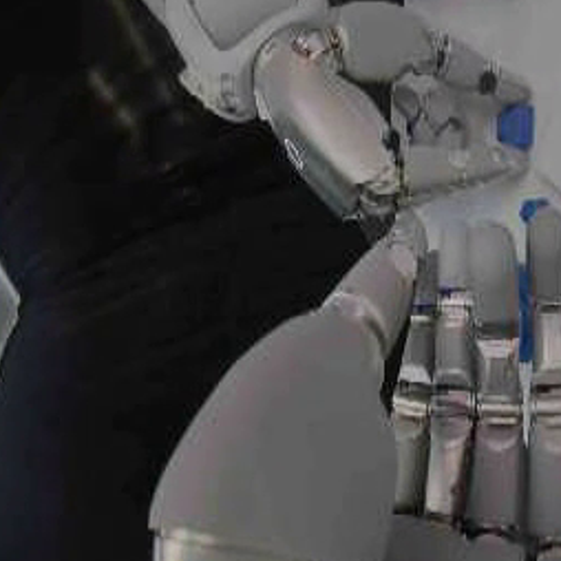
Less than 7.3 centimetres between the lens and the point at 506,27?
no

Give me the range from the camera to the point at 129,266.
136.2 centimetres

Given the point at 155,327 and the point at 310,213, return the one farther from the camera.
the point at 310,213

Using depth, how far is the point at 155,327 from the point at 272,270?
46.8 centimetres

Estimate depth: the point at 175,182.
140.6 centimetres

distance the point at 511,73 and the point at 175,182
144.7 centimetres

